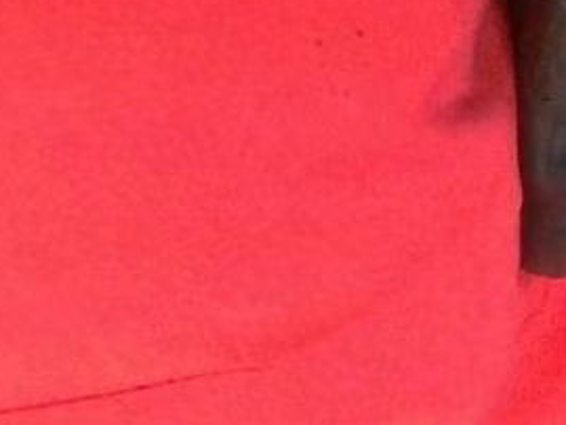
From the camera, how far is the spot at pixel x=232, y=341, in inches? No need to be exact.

3 in

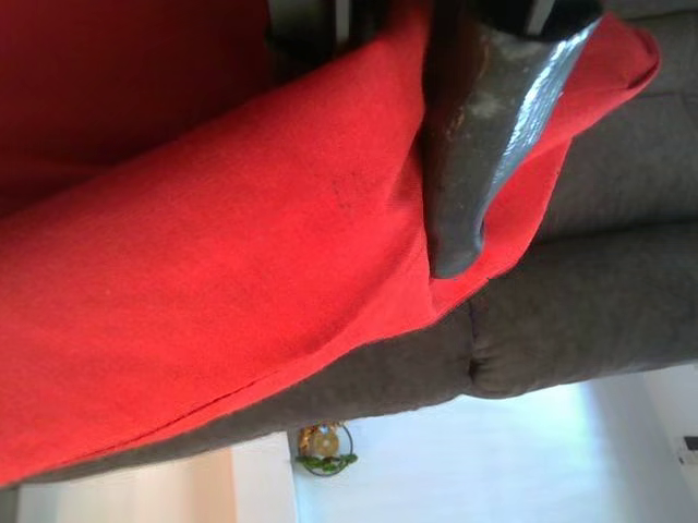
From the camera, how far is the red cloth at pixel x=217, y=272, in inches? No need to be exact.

2 in

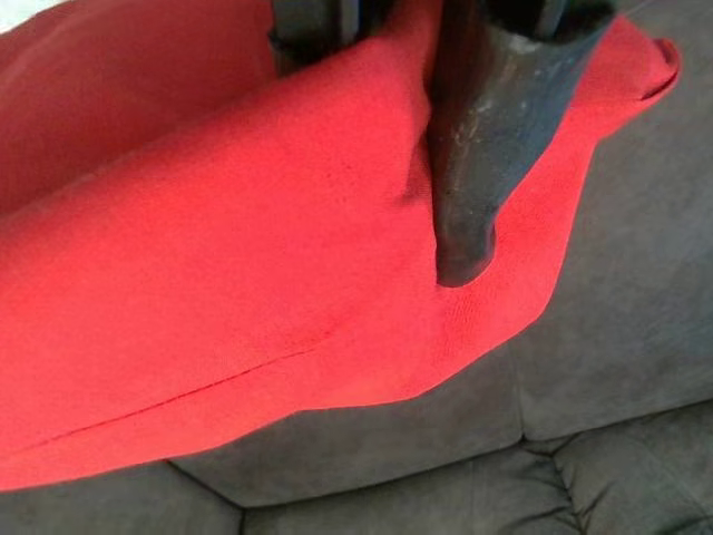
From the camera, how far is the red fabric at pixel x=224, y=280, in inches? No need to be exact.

2 in

